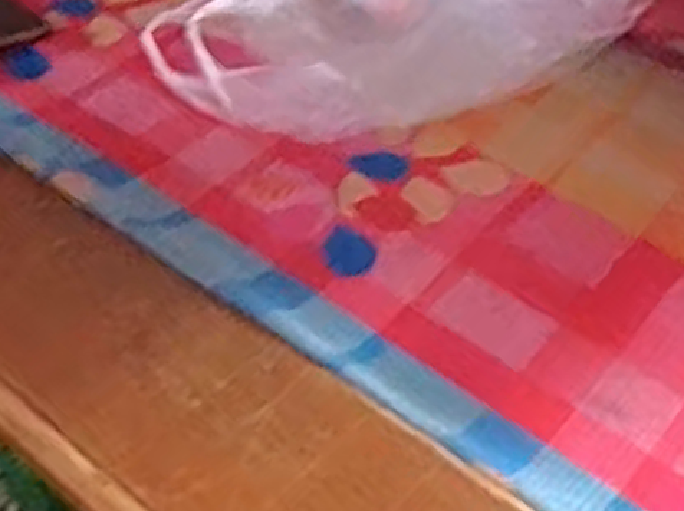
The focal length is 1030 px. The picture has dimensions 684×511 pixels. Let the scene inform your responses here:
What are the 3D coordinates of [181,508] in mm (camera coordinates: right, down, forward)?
(-74, 120, 532)

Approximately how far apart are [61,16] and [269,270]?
1.107 ft

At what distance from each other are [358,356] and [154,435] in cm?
11.2

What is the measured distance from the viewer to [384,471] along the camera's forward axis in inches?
20.49

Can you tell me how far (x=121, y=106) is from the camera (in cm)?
77.8

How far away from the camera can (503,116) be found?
715 mm

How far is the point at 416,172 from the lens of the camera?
0.685 meters

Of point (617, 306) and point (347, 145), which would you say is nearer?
point (617, 306)

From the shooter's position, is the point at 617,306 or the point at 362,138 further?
the point at 362,138

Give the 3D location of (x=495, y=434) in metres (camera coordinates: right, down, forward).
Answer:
(0.081, 0.094, 0.551)

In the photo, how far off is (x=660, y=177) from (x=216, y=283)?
0.955ft

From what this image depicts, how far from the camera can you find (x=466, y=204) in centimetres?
66.0

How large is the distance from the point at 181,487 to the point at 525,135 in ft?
1.055

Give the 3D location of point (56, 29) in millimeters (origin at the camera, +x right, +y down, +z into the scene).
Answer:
(-223, -181, 842)

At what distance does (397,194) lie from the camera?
2.220 feet

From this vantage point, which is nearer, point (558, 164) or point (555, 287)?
point (555, 287)

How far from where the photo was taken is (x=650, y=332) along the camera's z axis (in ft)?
1.907

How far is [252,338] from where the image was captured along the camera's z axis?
59.3 cm

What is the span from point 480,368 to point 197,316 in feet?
0.530

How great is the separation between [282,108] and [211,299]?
0.159 meters

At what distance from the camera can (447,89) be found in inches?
28.80
